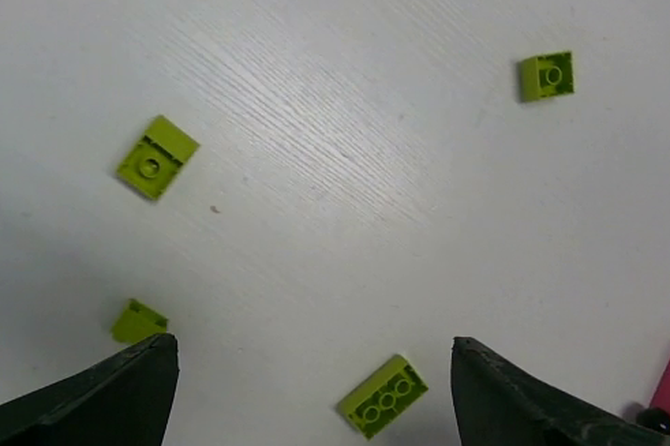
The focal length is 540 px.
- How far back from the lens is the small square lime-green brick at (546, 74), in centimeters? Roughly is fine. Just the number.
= 40
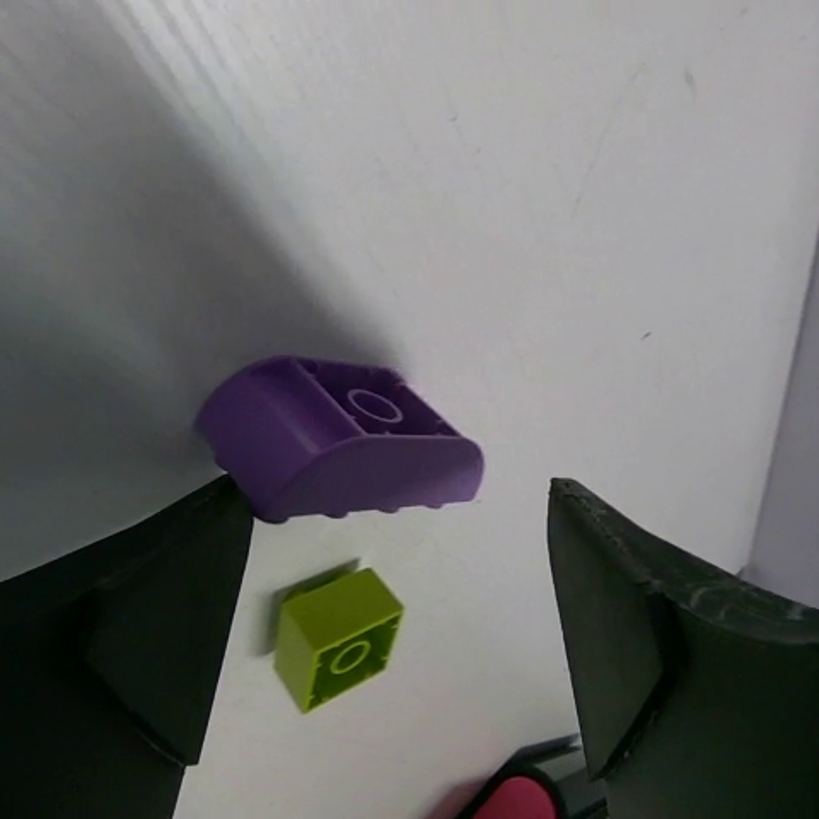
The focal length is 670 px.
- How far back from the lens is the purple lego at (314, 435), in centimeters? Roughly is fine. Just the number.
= 12
